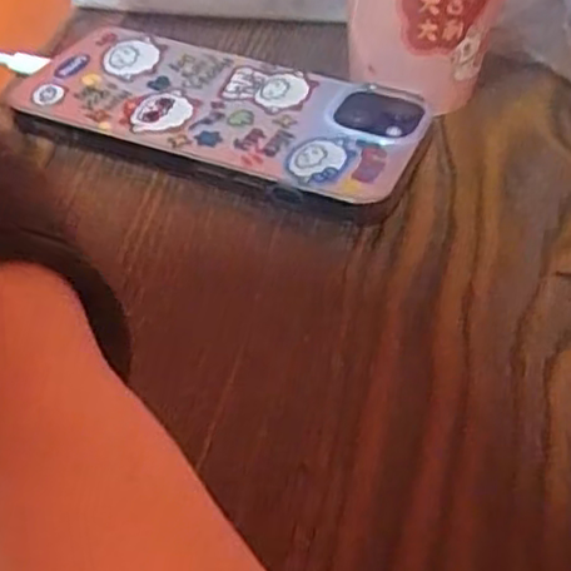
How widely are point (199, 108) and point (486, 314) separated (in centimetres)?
13.0

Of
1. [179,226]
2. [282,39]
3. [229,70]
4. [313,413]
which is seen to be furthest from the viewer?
[282,39]

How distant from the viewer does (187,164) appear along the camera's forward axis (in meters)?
0.291

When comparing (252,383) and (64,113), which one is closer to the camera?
(252,383)

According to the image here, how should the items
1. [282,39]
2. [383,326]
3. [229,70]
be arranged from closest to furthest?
[383,326] → [229,70] → [282,39]

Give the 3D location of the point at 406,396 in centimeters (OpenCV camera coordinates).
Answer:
(3.2, 2.9, 22.6)

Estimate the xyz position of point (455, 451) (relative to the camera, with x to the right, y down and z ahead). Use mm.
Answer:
(43, 42, 215)

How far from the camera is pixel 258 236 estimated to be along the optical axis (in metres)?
0.277

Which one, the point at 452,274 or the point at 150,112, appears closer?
the point at 452,274

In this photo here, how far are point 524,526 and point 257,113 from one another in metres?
0.174

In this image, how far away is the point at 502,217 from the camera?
28.3cm

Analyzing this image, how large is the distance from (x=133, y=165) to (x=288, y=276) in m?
0.075

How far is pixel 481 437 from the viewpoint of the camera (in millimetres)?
217

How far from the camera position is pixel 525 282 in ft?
0.857

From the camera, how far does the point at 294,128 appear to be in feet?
0.984

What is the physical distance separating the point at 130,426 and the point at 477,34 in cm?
23.6

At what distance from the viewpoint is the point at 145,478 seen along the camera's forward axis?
0.394 feet

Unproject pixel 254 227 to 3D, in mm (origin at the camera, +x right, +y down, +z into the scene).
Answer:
(-10, -19, 280)

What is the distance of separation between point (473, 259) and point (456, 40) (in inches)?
3.56

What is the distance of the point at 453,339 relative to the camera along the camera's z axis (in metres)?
0.243

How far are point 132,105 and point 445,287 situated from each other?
0.133 m

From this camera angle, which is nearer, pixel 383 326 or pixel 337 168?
pixel 383 326

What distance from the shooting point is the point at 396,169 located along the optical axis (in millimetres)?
287
